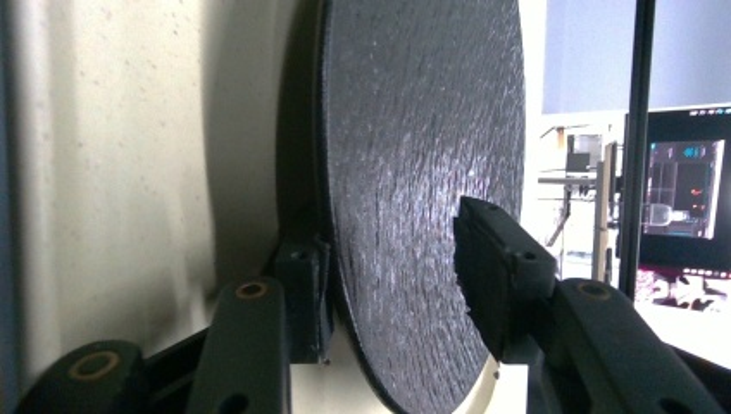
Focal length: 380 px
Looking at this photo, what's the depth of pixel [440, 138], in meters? Pixel [440, 138] sits about 0.168 m away.
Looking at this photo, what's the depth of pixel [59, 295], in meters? Pixel [59, 295] sits about 0.063 m away.
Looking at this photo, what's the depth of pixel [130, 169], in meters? Pixel [130, 169] sits about 0.070 m away.
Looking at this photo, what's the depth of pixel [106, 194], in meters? Pixel [106, 194] sits about 0.067 m away.
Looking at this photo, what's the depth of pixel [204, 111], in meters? Pixel [204, 111] sits about 0.082 m away.
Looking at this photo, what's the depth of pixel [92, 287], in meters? Pixel [92, 287] sits about 0.066 m away.
